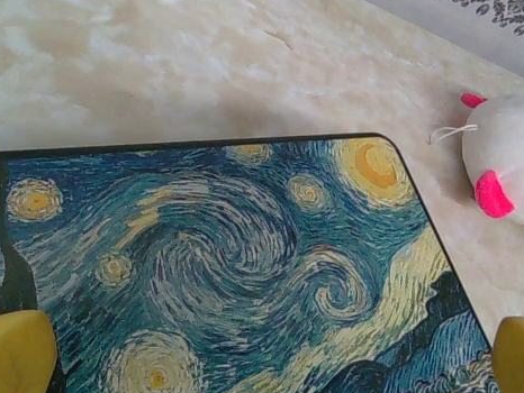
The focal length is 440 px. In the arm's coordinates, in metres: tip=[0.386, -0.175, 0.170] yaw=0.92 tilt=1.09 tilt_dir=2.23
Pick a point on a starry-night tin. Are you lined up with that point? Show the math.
Starry-night tin: pixel (234, 240)
Where the gripper would land if lowered vertically: (177, 378)
Offset right in the image ≈ 0.016 m
Offset up in the image ≈ 0.053 m
Image right, in the arm's axes = (cos(yaw), sin(yaw)) = (cos(0.92), sin(0.92)) = (0.606, 0.796)
Image up, in the arm's axes = (-sin(yaw), cos(yaw)) = (-0.796, 0.606)
Move = offset right × image right + offset up × image up = 0.016 × (0.606, 0.796) + 0.053 × (-0.796, 0.606) = (-0.032, 0.045) m
New position = tip + move = (0.386, -0.175) + (-0.032, 0.045) = (0.354, -0.130) m
Length of the move = √((-0.032)² + 0.045²) = 0.055 m
Lined up (within 0.02 m)? 0.055 ≥ 0.02, so no
